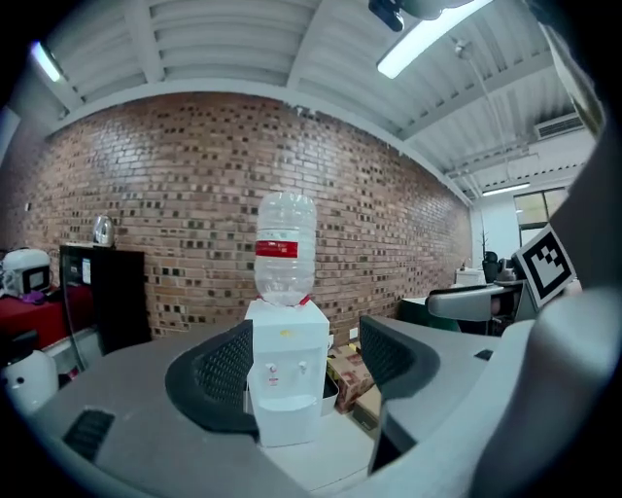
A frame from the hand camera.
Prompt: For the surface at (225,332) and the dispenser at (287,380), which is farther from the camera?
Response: The dispenser at (287,380)

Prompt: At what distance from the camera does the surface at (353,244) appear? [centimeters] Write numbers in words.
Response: One hundred twenty-one centimetres

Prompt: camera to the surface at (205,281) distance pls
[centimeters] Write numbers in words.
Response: Seventy-nine centimetres

